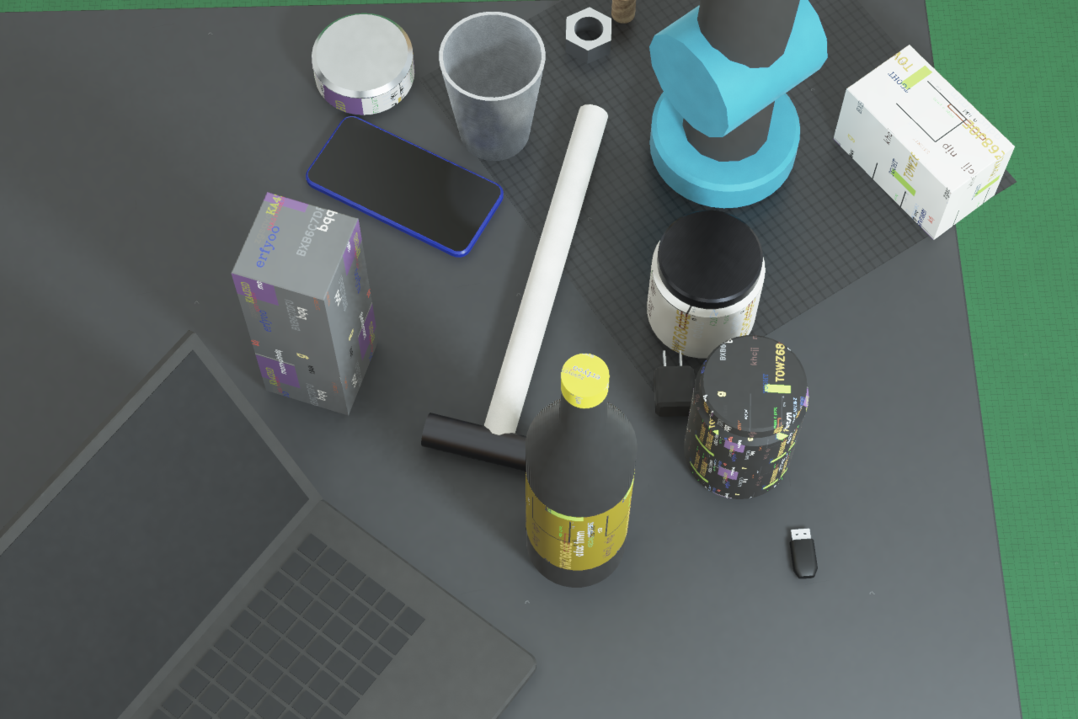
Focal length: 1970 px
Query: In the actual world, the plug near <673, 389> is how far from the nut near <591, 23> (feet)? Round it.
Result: 1 ft
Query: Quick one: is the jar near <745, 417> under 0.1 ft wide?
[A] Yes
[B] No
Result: B
